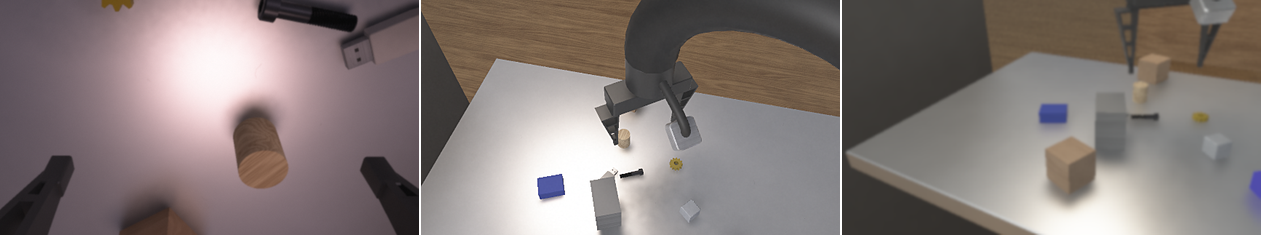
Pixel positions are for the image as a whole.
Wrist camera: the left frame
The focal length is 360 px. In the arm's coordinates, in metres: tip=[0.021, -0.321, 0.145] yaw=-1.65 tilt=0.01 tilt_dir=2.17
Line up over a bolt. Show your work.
Bolt: pixel (303, 14)
Where the gripper would land: (210, 82)
Error right in the image ≈ 0.039 m
Error up in the image ≈ 0.037 m
Image right, in the arm's axes = (cos(yaw), sin(yaw)) = (cos(-1.65), sin(-1.65)) = (-0.079, -0.997)
Image up, in the arm's axes = (-sin(yaw), cos(yaw)) = (0.997, -0.079)
Move = error right × image right + error up × image up = 0.039 × (-0.079, -0.997) + 0.037 × (0.997, -0.079) = (0.034, -0.042) m
Target = tip + move = (0.021, -0.321) + (0.034, -0.042) = (0.055, -0.363) m
Distance to move = √(0.034² + (-0.042)²) = 0.054 m
Already lined up (within 0.02 m)? 0.054 ≥ 0.02, so no
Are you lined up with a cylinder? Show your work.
Cylinder: pixel (259, 153)
Where the gripper would land: (210, 82)
Error right in the image ≈ 0.024 m
Error up in the image ≈ -0.023 m
Image right, in the arm's axes = (cos(yaw), sin(yaw)) = (cos(-1.65), sin(-1.65)) = (-0.079, -0.997)
Image up, in the arm's axes = (-sin(yaw), cos(yaw)) = (0.997, -0.079)
Move = error right × image right + error up × image up = 0.024 × (-0.079, -0.997) + (-0.023) × (0.997, -0.079) = (-0.025, -0.022) m
Target = tip + move = (0.021, -0.321) + (-0.025, -0.022) = (-0.004, -0.343) m
Distance to move = √((-0.025)² + (-0.022)²) = 0.033 m
Lined up (within 0.02 m)? 0.033 ≥ 0.02, so no
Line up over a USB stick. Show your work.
USB stick: pixel (384, 40)
Where the gripper would land: (210, 82)
Error right in the image ≈ 0.079 m
Error up in the image ≈ 0.024 m
Image right, in the arm's axes = (cos(yaw), sin(yaw)) = (cos(-1.65), sin(-1.65)) = (-0.079, -0.997)
Image up, in the arm's axes = (-sin(yaw), cos(yaw)) = (0.997, -0.079)
Move = error right × image right + error up × image up = 0.079 × (-0.079, -0.997) + 0.024 × (0.997, -0.079) = (0.018, -0.081) m
Target = tip + move = (0.021, -0.321) + (0.018, -0.081) = (0.039, -0.402) m
Distance to move = √(0.018² + (-0.081)²) = 0.083 m
Already lined up (within 0.02 m)? 0.083 ≥ 0.02, so no
